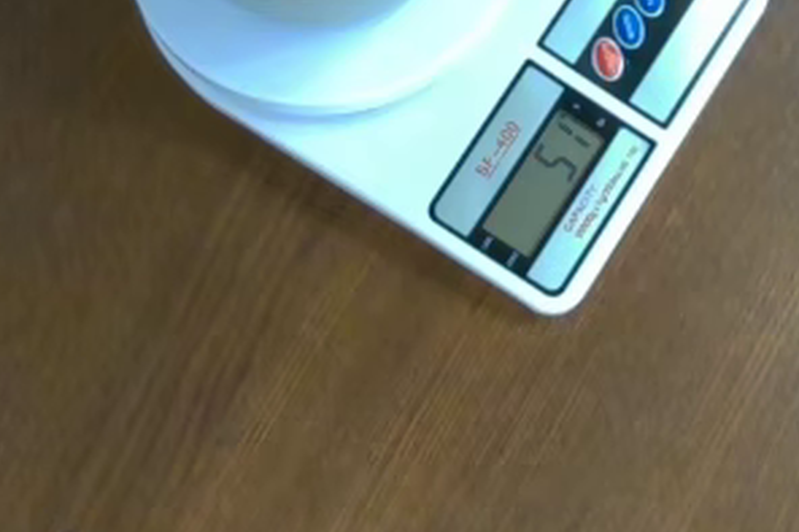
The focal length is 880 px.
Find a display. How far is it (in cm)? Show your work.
Location: (568, 144)
Edges: (506, 244), (582, 123)
Span in the image = sqrt((582 - 506)^2 + (244 - 123)^2) = 143 px
True span ≈ 5.2 cm
Depth = focal length * true span / span in the image = 880 * 5.2 / 143 = 32.0 cm
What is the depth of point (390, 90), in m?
0.301
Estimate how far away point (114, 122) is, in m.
0.340
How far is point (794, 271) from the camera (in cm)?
32.5
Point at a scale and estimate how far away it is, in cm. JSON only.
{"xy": [492, 109], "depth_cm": 31.3}
